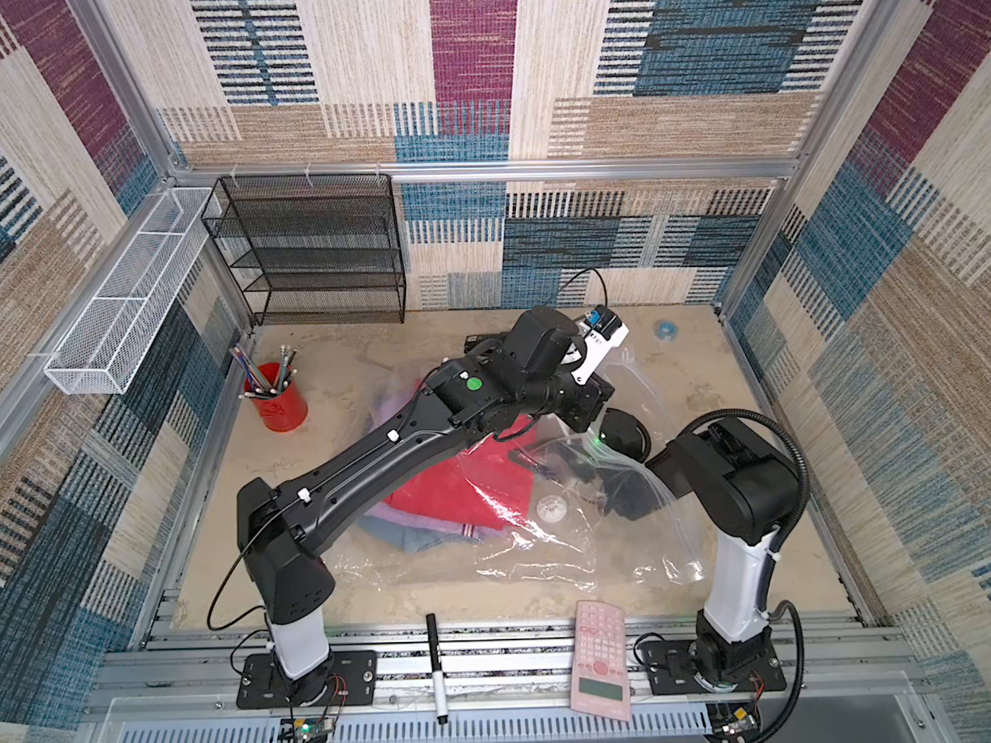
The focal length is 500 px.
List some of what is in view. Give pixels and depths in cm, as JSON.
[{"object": "red pen cup", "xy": [285, 412], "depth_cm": 98.6}, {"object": "pens in cup", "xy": [284, 371], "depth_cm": 94.0}, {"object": "blue tape roll", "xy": [666, 331], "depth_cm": 118.5}, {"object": "pink calculator", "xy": [600, 634], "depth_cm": 77.4}]
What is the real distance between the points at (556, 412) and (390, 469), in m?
0.223
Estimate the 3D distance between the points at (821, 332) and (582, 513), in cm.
58.3
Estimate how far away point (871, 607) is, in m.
0.848
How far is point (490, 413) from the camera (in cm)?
49.4
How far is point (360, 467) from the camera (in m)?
0.460
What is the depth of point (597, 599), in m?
0.820
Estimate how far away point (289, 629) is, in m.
0.478
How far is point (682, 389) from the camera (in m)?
1.090
